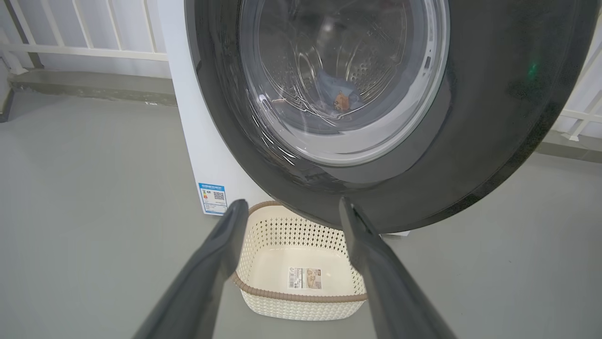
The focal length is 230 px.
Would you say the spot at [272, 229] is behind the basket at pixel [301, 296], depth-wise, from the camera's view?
Yes.
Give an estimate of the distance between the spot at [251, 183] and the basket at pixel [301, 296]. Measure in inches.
~10.8 in.
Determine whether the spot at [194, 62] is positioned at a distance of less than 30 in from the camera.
Yes.
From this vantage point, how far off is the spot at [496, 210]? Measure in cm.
~77.5 cm.
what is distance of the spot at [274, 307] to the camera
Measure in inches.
~14.9 in.
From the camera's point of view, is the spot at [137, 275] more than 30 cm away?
Yes.
